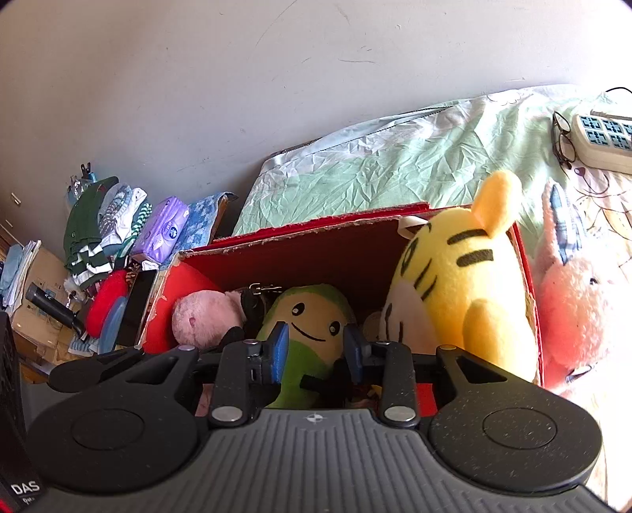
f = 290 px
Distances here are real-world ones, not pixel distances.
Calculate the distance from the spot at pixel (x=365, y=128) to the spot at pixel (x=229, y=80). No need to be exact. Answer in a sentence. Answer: Between the spot at pixel (x=365, y=128) and the spot at pixel (x=229, y=80), the distance is 291 millimetres.
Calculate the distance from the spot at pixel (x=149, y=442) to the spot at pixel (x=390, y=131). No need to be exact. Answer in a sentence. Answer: Between the spot at pixel (x=149, y=442) and the spot at pixel (x=390, y=131), the distance is 533 millimetres.
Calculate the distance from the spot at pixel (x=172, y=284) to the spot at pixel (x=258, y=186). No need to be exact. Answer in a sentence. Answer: Between the spot at pixel (x=172, y=284) and the spot at pixel (x=258, y=186), the distance is 336 millimetres.
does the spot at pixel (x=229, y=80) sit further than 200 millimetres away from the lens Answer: yes
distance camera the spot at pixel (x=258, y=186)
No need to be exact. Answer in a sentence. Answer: The camera is separated from the spot at pixel (x=258, y=186) by 561 millimetres.
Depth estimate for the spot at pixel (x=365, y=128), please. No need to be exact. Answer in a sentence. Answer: Seen from the camera, the spot at pixel (x=365, y=128) lies at a depth of 510 millimetres.
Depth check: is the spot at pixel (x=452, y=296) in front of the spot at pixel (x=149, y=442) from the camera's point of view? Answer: no
